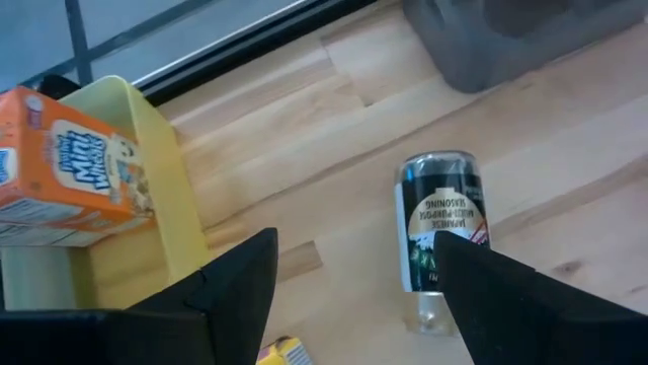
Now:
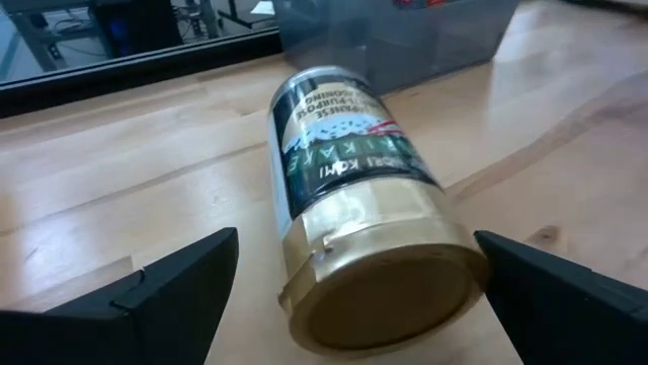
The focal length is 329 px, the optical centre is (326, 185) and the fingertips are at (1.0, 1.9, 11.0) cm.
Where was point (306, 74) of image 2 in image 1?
[430, 159]
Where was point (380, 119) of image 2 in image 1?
[471, 231]
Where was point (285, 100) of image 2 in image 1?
[413, 186]
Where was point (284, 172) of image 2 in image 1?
[408, 253]
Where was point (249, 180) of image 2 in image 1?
[378, 187]
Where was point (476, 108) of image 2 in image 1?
[591, 110]
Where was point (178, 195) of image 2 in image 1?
[333, 193]
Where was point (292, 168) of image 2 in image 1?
[413, 257]
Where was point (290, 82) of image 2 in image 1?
[417, 163]
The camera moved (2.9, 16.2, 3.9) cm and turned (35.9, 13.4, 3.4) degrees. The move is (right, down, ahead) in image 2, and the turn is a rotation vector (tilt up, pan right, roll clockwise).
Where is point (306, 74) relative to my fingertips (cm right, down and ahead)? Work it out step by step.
Same point in image 1: (430, 159)
Lens distortion: small
With the camera's turn undone = (430, 159) rotated by (-35.9, -13.4, -3.4) degrees = (362, 377)
Parallax in y = 377 - 74 = 303 px
Pixels from centre = 377 - 185 = 192 px
Depth = (focal length * move down - pixels from centre * move ahead) / parallax = (329 * 16.2 - 192 * 3.9) / 303 = (5329.8 - 748.8) / 303 = 4581 / 303 = 15.1 cm
Right of the camera = (x - centre x) * depth / focal length = (306 - 326) * 15.1 / 329 = -0.9 cm
Down from the camera = (y - centre y) * depth / focal length = (74 - 185) * 15.1 / 329 = -5.1 cm
From the fingertips = (right, down, depth) - fingertips = (-0.9, -5.1, 15.1) - (1.0, 1.9, 11.0) = (-1.9, -7.0, 4.1) cm
Between the fingers? no
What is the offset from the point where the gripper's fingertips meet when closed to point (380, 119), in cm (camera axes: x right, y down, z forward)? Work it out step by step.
Same point in image 1: (471, 231)
Lens distortion: small
With the camera's turn undone = (471, 231) rotated by (-35.9, -13.4, -3.4) degrees = (427, 473)
Parallax in y = 473 - 119 = 354 px
Pixels from centre = 473 - 185 = 288 px
Depth = (focal length * move down - pixels from centre * move ahead) / parallax = (329 * 16.2 - 288 * 3.9) / 354 = (5329.8 - 1123.2) / 354 = 4206.6 / 354 = 11.9 cm
Right of the camera = (x - centre x) * depth / focal length = (380 - 326) * 11.9 / 329 = 2.0 cm
Down from the camera = (y - centre y) * depth / focal length = (119 - 185) * 11.9 / 329 = -2.4 cm
From the fingertips = (right, down, depth) - fingertips = (2.0, -2.4, 11.9) - (1.0, 1.9, 11.0) = (1.0, -4.3, 0.9) cm
Between the fingers? no
